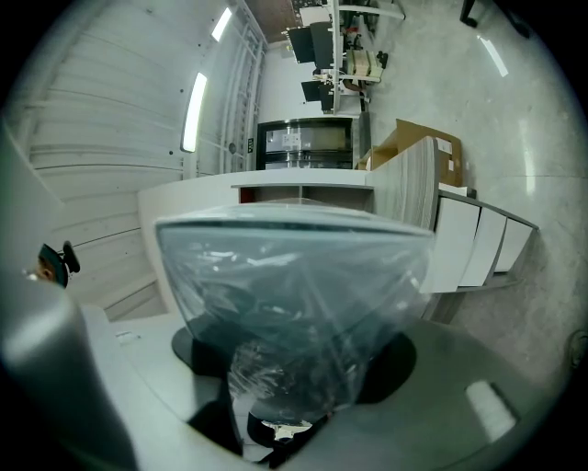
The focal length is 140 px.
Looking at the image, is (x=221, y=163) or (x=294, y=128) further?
(x=294, y=128)

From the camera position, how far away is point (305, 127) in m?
2.79

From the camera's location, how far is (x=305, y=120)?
2.69 m

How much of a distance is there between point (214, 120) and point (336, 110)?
251.8 cm

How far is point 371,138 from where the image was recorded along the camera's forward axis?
2295 mm

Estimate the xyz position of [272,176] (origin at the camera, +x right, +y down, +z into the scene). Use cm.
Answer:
(-10.3, -28.2, 65.6)

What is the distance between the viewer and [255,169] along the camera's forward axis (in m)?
3.30

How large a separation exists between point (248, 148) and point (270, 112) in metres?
1.34

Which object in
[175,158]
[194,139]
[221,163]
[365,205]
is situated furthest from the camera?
[221,163]

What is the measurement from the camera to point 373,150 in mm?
968

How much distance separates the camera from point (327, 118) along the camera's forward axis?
256.7 centimetres

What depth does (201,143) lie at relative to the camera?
1758mm

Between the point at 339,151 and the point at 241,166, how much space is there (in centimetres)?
228.1

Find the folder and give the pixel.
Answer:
(295,285)

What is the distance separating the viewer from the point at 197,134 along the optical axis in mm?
1640

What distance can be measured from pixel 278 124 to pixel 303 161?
1.16 m

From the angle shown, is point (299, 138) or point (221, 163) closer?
point (221, 163)

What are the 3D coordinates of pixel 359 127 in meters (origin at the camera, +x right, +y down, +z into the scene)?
(1.441, -2.289, 2.415)
